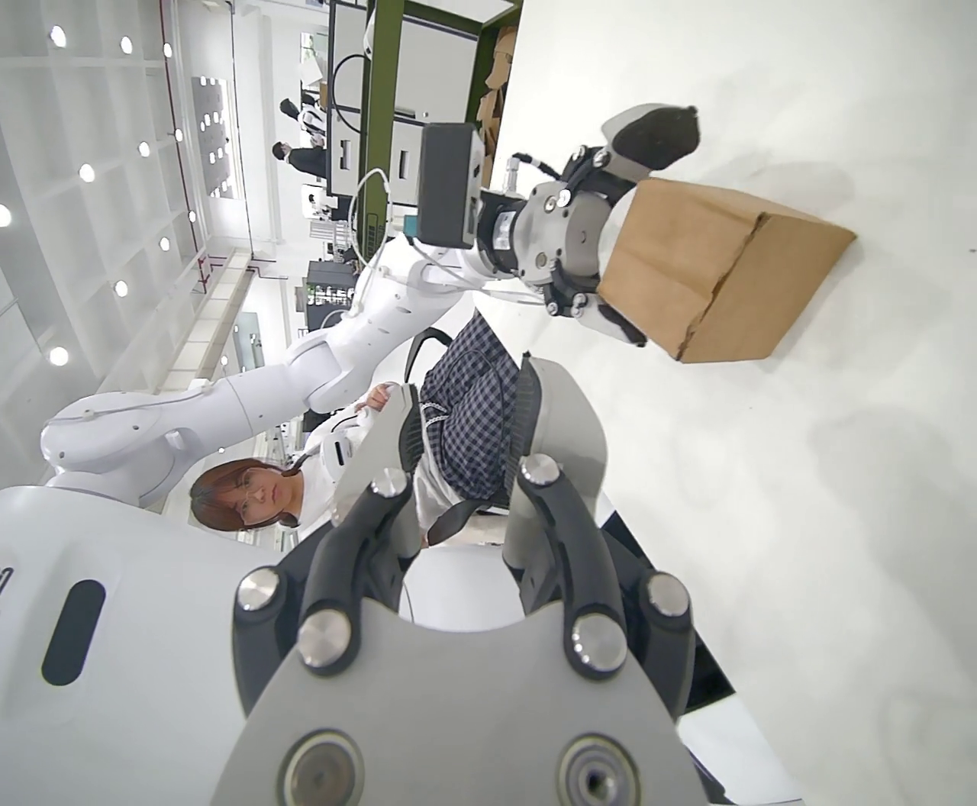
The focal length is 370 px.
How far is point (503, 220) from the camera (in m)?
0.293
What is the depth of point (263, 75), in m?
4.860
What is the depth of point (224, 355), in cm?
541.0
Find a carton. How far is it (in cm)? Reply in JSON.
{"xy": [714, 272], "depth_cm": 16.3}
